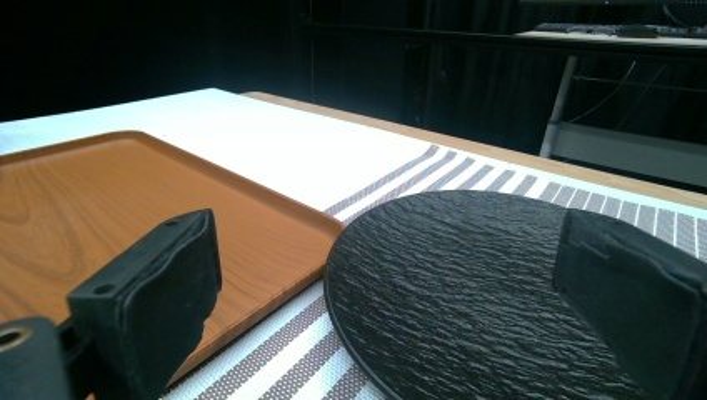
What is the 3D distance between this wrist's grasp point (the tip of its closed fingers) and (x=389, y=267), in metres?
0.119

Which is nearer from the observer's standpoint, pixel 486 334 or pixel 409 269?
pixel 486 334

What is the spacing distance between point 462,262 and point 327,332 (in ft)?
0.325

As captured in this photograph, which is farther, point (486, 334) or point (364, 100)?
point (364, 100)

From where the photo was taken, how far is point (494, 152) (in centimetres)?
48.3

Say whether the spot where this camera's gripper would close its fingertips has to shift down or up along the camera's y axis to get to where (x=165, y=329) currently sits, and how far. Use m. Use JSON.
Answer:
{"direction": "down", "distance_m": 0.018}

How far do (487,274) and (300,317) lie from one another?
118mm

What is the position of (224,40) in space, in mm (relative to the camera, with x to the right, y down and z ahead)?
(-356, -440, 998)

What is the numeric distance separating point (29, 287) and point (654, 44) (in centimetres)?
118.7

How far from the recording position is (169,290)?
69 millimetres

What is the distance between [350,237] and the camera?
0.238 meters

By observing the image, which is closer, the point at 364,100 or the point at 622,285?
the point at 622,285

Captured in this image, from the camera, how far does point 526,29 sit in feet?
5.675

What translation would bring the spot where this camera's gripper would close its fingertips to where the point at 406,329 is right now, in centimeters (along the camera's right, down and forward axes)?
(1.8, 5.9, 7.0)

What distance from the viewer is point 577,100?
61.87 inches

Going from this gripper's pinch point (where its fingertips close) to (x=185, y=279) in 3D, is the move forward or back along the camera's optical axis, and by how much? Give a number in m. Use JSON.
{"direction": "back", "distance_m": 0.037}

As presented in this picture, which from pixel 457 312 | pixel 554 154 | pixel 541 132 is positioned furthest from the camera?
pixel 541 132

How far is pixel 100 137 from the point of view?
0.436m

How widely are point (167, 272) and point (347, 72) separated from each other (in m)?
1.745

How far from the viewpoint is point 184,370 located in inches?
6.71

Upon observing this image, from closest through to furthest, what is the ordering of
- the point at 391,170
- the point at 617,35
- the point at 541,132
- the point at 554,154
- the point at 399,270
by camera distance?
the point at 399,270 → the point at 391,170 → the point at 617,35 → the point at 554,154 → the point at 541,132

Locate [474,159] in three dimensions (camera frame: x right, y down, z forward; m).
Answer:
(0.142, -0.048, 0.424)

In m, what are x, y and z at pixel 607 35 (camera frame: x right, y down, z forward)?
(0.807, -0.519, 1.138)

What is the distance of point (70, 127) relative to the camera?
499 millimetres

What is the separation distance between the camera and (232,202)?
0.318 metres

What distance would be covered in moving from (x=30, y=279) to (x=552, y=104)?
189.2cm

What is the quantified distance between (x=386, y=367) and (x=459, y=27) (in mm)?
2044
